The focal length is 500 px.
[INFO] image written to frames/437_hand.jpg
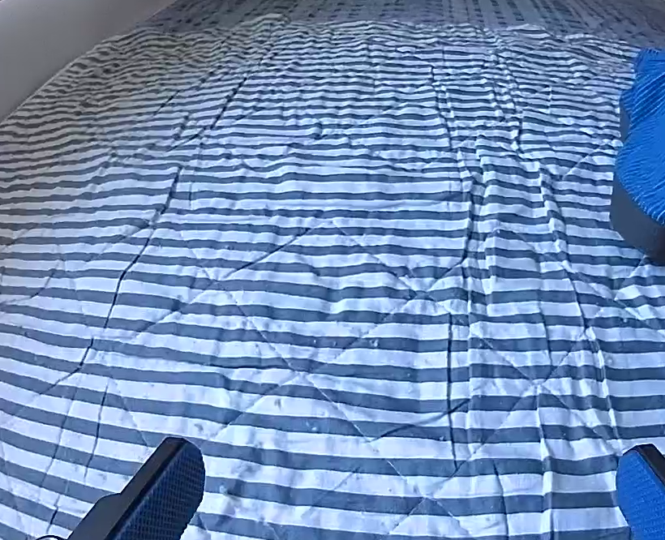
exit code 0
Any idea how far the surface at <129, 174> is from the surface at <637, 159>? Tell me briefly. That's roughly 47.6 centimetres.
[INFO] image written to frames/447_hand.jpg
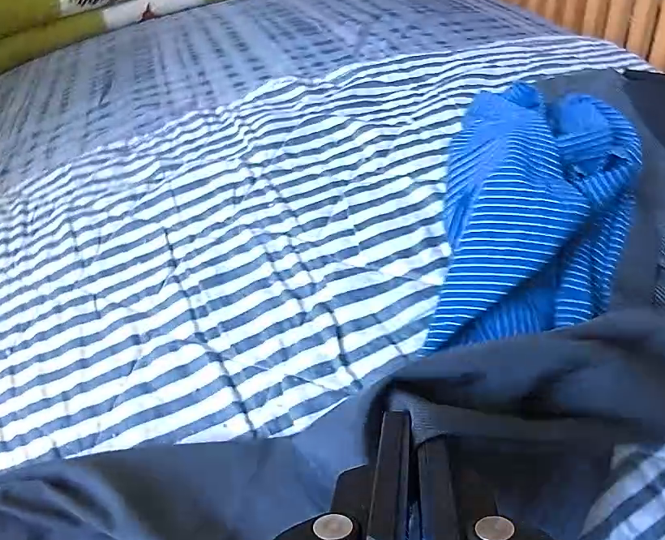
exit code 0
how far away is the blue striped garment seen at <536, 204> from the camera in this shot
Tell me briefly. Around 25.8 centimetres.
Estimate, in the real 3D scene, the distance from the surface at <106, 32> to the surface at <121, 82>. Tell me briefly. Estimated: 40.9 centimetres.
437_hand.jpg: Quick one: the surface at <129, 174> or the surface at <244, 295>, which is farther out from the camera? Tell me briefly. I'd go with the surface at <129, 174>.
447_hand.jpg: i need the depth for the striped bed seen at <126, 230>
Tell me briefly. 42.3 centimetres or so.
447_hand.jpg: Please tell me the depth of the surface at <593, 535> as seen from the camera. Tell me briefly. Looks like 20.7 centimetres.
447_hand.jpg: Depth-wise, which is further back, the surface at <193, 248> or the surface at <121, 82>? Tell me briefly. Looks like the surface at <121, 82>.
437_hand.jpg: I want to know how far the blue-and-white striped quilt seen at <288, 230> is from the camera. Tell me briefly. That's 39.8 centimetres.
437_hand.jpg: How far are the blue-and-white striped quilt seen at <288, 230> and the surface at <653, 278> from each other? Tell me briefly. They're about 28.9 centimetres apart.
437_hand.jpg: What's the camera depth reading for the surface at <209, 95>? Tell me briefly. I'd say 60.0 centimetres.
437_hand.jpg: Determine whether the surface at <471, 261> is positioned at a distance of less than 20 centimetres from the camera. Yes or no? No
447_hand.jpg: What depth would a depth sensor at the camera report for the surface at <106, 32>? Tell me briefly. About 99.2 centimetres.
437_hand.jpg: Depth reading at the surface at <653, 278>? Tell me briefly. Maybe 32.2 centimetres.
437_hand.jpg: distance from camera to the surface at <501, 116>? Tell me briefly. 50.3 centimetres from the camera.
